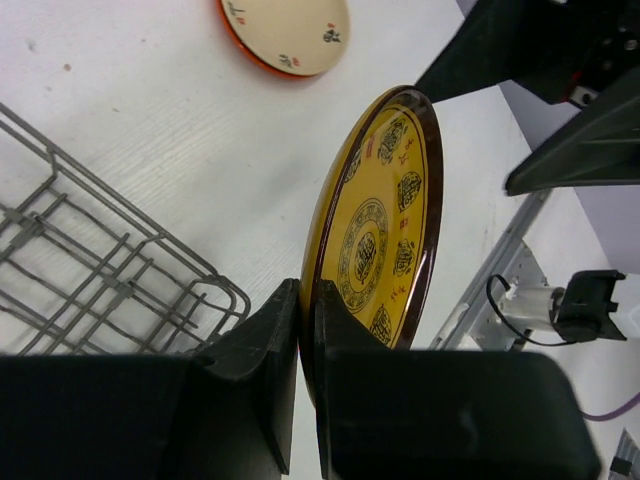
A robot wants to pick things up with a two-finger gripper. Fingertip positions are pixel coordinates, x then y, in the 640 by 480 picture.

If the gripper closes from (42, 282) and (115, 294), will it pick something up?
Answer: Yes

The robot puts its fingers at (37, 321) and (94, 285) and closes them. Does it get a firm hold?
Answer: No

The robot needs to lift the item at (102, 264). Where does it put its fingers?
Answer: [[60, 277], [108, 287]]

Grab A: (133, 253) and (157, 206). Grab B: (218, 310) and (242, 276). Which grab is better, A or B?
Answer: A

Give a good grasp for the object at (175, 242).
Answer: [[142, 257], [172, 222]]

